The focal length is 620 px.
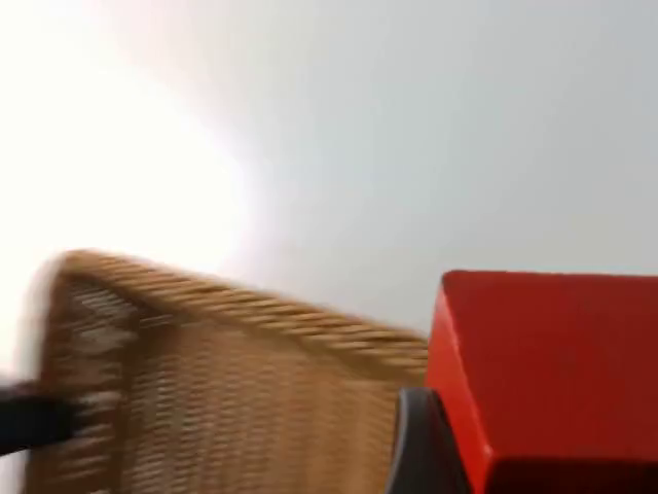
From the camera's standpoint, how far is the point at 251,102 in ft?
1.682

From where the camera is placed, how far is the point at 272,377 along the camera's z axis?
43.9 centimetres

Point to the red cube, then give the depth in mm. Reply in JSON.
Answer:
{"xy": [550, 376], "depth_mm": 95}

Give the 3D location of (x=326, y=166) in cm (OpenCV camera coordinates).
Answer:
(-0.1, -7.5, 47.7)

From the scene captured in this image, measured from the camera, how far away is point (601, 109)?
1.301 feet

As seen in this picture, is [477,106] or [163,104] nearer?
[477,106]

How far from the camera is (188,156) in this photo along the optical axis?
53.4 centimetres

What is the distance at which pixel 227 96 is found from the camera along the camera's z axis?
0.523 meters

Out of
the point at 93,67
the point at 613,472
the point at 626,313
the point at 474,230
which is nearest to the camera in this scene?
the point at 613,472

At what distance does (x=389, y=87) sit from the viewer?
463 millimetres

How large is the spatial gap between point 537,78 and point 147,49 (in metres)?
0.341

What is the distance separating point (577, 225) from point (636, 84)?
9.4cm

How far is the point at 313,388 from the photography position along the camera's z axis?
1.391 feet

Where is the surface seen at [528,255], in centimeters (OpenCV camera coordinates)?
(12.9, -0.6, 40.3)

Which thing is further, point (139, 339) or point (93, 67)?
point (93, 67)

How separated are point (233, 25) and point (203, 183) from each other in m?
0.135

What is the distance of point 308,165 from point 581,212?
7.85 inches

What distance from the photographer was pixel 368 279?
17.65 inches
